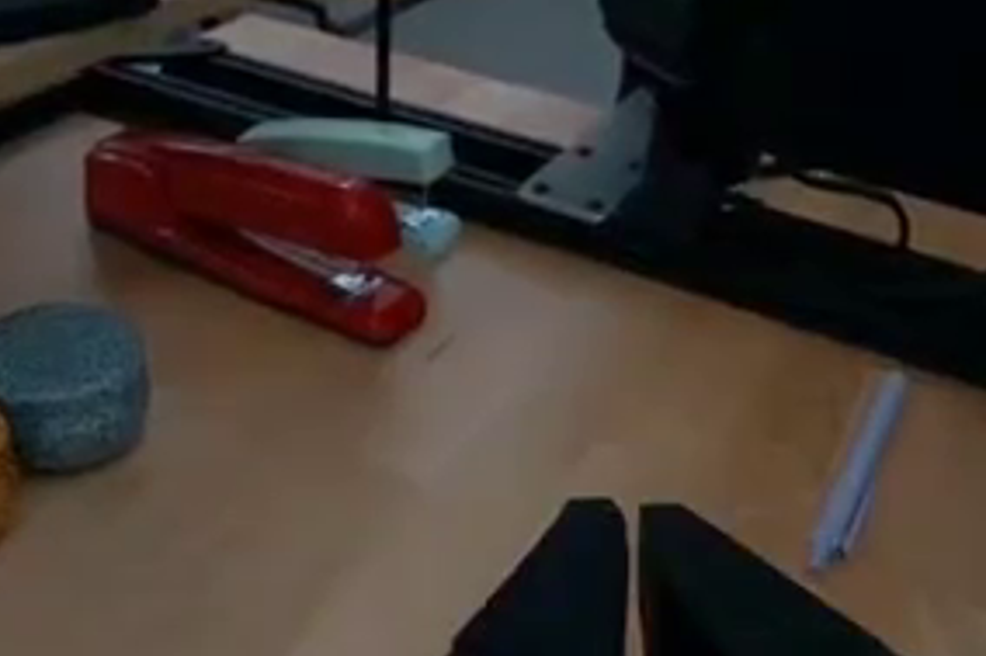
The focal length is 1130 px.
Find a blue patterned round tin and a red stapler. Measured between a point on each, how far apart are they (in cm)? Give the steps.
Blue patterned round tin: at (53, 359), depth ≈ 40.5 cm
Red stapler: at (272, 223), depth ≈ 50.7 cm
Difference in the image plane ≈ 8.3 cm
Depth difference = 50.7 − 40.5 = 10.2 cm
Straight-line distance = √(difference in the image plane² + depth difference²) = √(8.3² + 10.2²) = 13.2 cm
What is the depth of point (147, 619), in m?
0.366
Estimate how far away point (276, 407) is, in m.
0.463
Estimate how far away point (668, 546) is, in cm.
9.3
